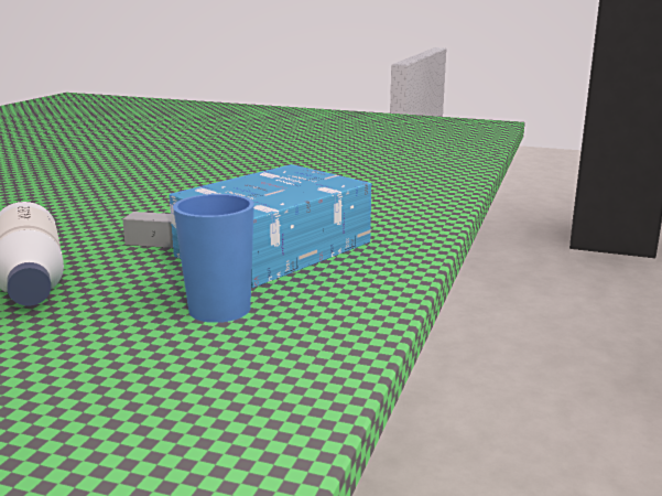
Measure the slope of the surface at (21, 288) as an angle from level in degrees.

90 degrees

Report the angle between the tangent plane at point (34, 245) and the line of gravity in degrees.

58 degrees

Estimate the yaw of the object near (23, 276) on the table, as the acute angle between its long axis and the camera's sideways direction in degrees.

67 degrees

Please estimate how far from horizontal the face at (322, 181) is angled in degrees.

0 degrees

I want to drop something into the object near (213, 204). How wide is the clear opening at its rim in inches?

2.1 in

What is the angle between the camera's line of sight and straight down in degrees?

70 degrees

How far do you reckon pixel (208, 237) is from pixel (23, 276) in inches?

5.6 in

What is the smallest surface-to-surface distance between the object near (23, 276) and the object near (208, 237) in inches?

3.8 in

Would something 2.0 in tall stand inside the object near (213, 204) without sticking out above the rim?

yes

